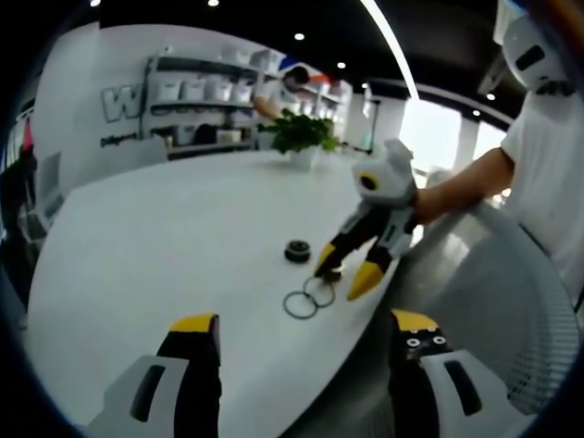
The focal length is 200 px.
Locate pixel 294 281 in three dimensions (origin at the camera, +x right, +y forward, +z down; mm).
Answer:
(4, 271, 89)

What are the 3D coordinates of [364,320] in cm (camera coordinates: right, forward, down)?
(9.1, 21.4, 12.9)

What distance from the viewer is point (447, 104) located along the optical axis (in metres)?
3.13

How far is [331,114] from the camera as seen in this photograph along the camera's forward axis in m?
3.99

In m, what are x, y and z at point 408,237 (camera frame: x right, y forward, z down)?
(0.137, 0.203, 0.021)

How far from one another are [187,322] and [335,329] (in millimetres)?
174

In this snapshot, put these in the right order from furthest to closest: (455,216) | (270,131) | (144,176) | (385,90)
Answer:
(385,90), (270,131), (144,176), (455,216)

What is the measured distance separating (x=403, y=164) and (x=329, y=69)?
4.79m

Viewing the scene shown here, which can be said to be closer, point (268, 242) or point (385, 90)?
point (268, 242)

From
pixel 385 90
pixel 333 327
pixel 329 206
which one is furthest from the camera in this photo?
pixel 385 90

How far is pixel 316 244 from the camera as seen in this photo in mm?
365

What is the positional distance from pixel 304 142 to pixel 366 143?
1.56 metres

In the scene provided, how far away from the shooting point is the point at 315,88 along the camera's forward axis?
10.165ft

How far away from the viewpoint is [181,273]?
0.25m

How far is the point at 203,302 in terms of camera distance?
0.704ft

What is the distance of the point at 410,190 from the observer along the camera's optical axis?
0.695 ft

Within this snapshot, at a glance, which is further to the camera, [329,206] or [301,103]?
[301,103]

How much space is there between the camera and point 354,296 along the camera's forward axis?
19.8 cm

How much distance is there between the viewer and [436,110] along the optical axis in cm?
340.8

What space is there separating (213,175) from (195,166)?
0.769 ft

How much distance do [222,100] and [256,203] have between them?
6.863 ft

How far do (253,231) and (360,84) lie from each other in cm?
560.4
